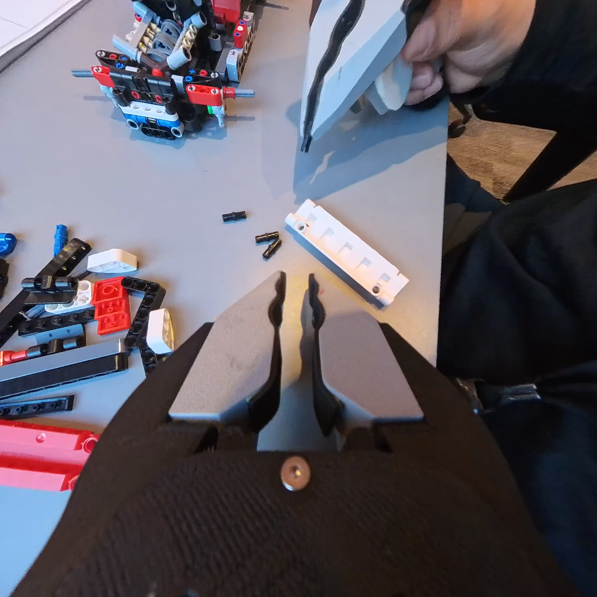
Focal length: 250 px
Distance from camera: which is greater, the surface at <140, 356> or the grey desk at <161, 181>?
the grey desk at <161, 181>
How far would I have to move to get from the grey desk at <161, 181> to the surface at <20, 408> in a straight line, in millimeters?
about 156 millimeters
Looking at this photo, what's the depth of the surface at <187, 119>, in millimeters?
about 184 millimeters
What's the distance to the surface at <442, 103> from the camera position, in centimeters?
about 23.1 centimeters
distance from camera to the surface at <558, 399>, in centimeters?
about 12.9 centimeters
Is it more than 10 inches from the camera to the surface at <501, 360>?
no
